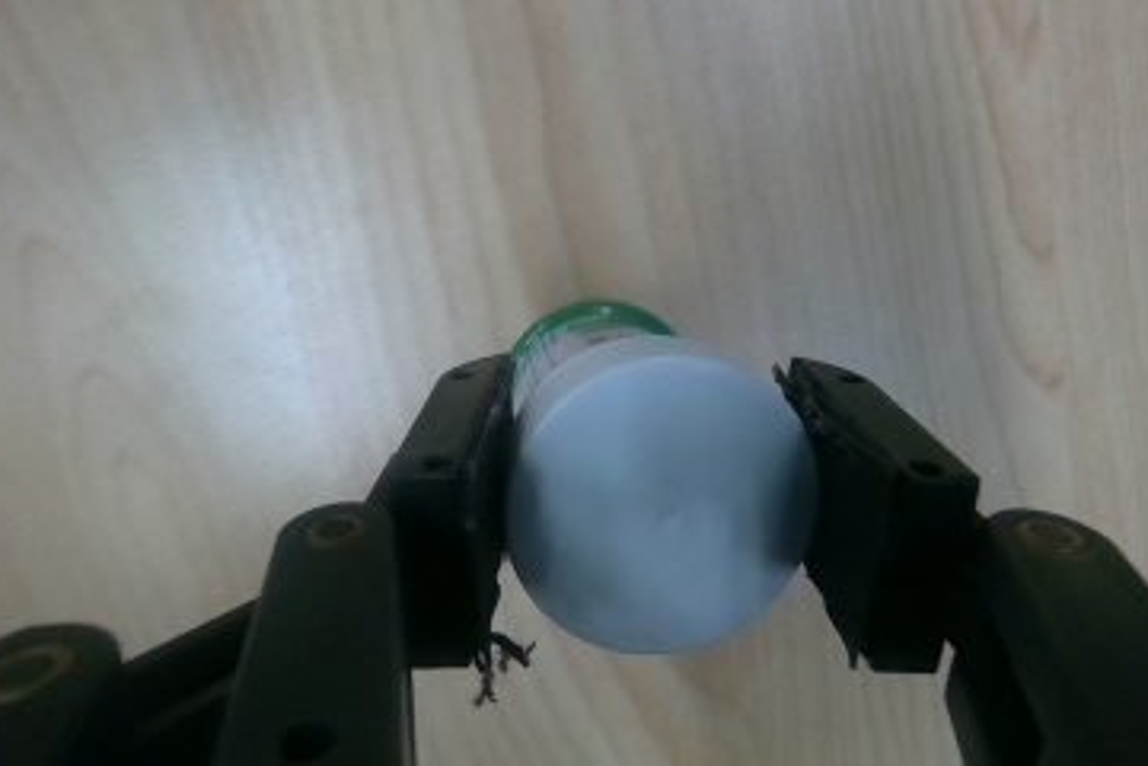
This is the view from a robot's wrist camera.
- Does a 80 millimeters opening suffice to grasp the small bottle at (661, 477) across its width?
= Yes
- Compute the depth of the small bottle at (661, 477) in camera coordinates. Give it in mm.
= 81
